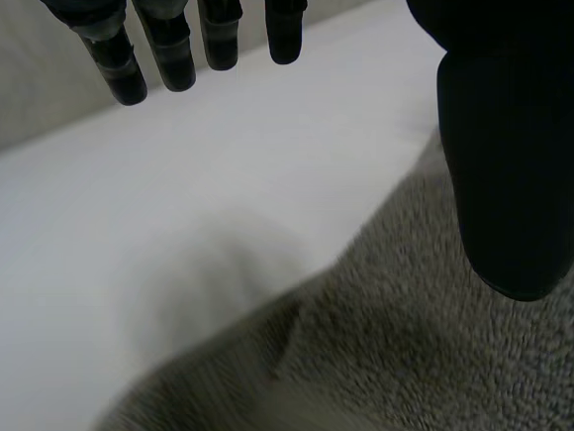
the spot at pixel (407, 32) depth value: 723 mm
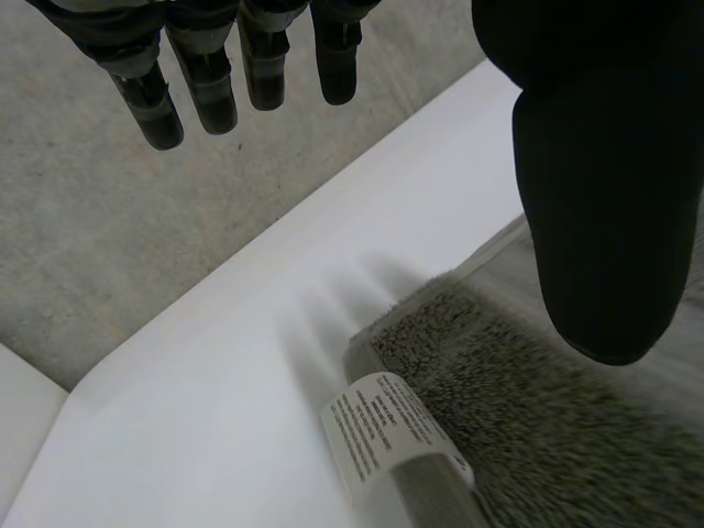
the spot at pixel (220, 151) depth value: 578 mm
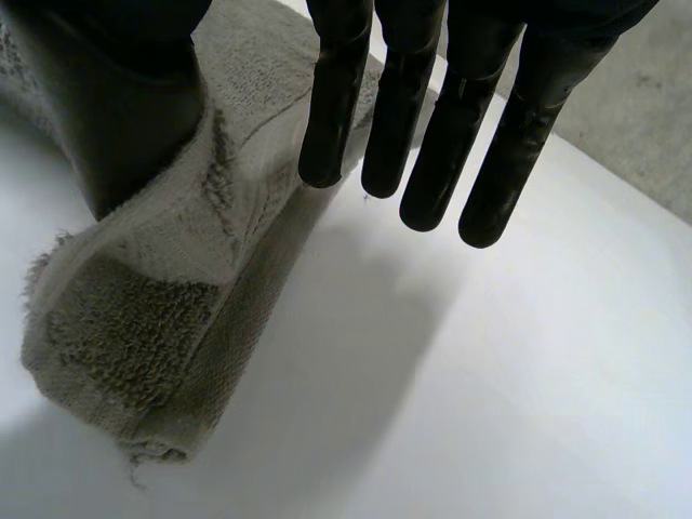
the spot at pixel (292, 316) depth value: 302 mm
